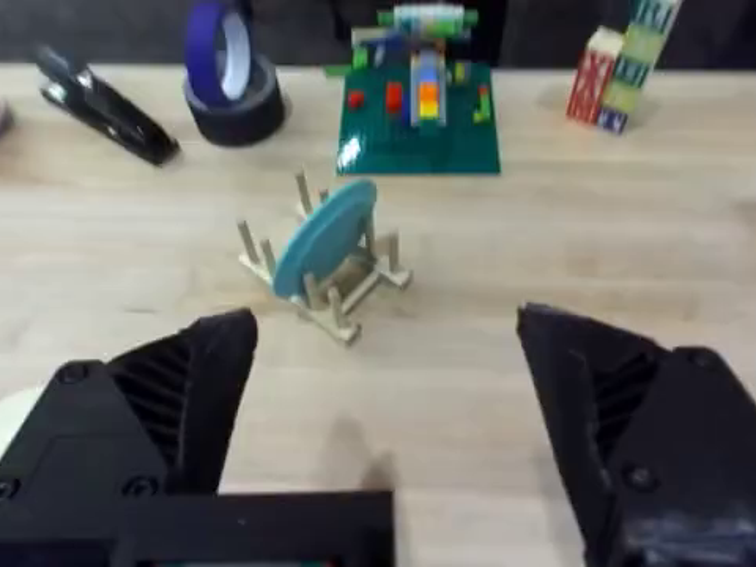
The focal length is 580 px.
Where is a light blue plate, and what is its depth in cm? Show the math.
Location: (333, 229)
Opposite edges: (273, 292), (375, 189)
Size in the image = sqrt((375 - 273)^2 + (292 - 189)^2) = 145 px
Actual size ≈ 10.6 cm
Depth = focal length * actual size / size in the image = 580 * 10.6 / 145 = 42.4 cm
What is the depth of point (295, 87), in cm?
63.3
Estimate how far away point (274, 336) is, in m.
0.474
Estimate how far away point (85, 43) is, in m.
1.785
